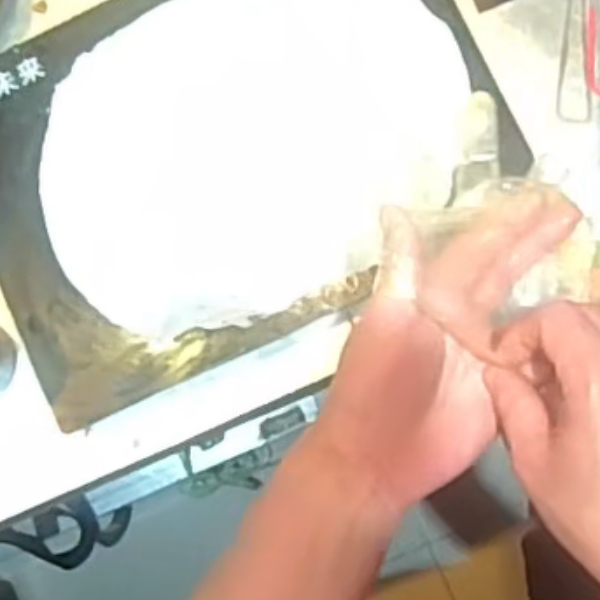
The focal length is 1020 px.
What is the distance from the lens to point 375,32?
771 millimetres

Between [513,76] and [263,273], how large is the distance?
23.9cm

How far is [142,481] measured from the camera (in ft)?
4.454

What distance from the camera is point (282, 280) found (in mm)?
751

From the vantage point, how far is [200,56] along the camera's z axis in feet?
2.567

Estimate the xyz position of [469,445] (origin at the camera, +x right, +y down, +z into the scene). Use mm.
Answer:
(85, 73, 508)

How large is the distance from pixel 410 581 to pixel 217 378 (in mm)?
841

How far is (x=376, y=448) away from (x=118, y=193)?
0.365 m

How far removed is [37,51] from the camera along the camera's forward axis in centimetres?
81.0

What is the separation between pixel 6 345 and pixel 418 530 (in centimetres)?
87.8

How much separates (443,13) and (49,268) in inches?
13.55

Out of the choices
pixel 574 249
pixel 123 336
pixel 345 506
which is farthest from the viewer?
pixel 123 336

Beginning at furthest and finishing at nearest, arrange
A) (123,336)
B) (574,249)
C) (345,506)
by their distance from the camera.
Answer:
(123,336) > (574,249) > (345,506)

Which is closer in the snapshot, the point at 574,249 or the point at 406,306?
the point at 406,306

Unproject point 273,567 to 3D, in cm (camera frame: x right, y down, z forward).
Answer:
(-1.2, 12.4, 46.5)

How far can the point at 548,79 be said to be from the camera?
780 mm

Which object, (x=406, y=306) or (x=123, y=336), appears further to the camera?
(x=123, y=336)

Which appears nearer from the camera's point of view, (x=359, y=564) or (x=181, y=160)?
(x=359, y=564)

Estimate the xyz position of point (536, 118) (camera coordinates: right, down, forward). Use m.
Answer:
(0.176, -0.135, 0.776)

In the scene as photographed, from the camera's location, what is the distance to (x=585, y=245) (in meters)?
0.562

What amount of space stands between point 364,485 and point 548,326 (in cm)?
11.3

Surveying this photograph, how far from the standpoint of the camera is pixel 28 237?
0.765 metres

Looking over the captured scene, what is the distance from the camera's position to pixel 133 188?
772 millimetres
